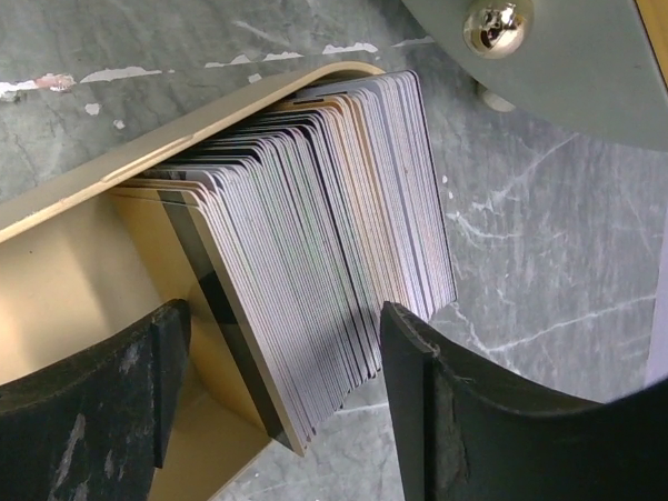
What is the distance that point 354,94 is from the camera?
5.30 inches

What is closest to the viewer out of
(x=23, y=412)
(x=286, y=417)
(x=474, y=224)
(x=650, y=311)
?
(x=23, y=412)

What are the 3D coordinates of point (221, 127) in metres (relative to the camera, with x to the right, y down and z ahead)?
(-0.029, -0.032, 0.123)

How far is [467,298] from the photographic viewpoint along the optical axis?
0.969ft

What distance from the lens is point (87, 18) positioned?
0.137m

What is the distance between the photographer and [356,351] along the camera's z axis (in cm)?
15.2

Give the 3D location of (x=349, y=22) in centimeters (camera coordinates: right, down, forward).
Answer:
(0.6, -9.4, 19.9)

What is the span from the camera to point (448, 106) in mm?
251

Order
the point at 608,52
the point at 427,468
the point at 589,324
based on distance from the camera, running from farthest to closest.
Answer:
1. the point at 589,324
2. the point at 608,52
3. the point at 427,468

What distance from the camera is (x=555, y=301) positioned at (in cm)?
37.5

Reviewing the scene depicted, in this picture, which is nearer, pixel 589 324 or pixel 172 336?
pixel 172 336

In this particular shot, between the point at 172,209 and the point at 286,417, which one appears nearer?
the point at 172,209

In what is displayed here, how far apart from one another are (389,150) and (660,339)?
0.537 m

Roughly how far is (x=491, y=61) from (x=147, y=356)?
0.175 metres

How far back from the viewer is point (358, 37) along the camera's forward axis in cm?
20.4

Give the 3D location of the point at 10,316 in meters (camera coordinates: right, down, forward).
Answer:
(-0.096, 0.020, 0.137)

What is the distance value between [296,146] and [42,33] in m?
0.081

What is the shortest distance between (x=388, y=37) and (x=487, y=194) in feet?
0.381

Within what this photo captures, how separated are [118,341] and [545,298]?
0.325 meters

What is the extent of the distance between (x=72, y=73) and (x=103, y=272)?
0.061m

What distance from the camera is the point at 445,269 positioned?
0.175 m

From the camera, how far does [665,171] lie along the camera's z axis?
472 mm
